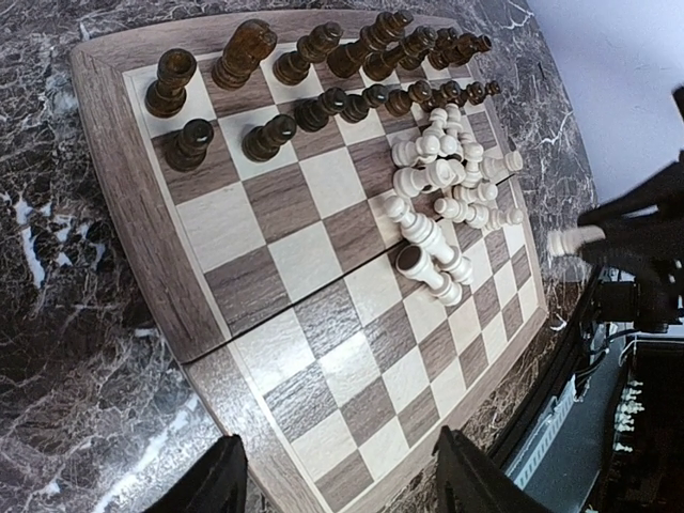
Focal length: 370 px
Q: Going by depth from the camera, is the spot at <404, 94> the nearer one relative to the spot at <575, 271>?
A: Yes.
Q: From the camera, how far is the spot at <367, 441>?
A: ~18.2 centimeters.
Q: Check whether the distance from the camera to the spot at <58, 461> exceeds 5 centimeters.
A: Yes.
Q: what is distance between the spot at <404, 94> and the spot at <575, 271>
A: ~38.6 centimeters.
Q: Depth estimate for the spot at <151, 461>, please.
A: ~14.2 centimeters.
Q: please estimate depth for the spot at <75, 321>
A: ~13.0 centimeters.
